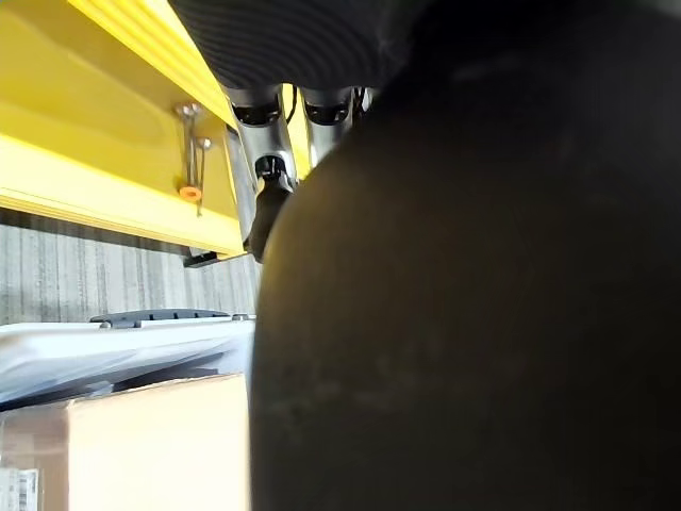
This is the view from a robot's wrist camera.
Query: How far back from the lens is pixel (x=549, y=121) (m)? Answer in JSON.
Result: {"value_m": 0.044}
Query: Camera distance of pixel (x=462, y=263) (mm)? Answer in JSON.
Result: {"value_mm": 46}
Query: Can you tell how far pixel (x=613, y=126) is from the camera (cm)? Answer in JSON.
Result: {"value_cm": 4.1}
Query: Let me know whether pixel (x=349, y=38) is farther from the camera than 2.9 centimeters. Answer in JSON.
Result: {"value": true}
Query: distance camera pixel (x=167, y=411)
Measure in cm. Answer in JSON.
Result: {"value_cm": 35.7}
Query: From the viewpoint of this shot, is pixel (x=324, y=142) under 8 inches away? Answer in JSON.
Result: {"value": true}
